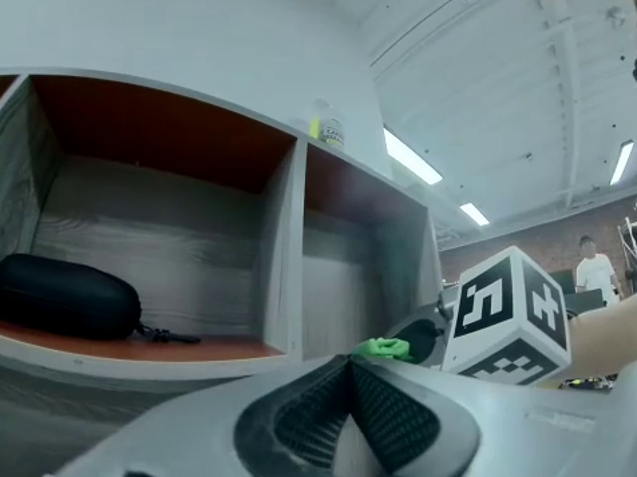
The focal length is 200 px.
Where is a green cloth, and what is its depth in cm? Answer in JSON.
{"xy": [380, 349], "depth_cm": 21.0}
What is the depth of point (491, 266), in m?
0.131
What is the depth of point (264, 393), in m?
0.069
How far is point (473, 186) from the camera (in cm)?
286.7
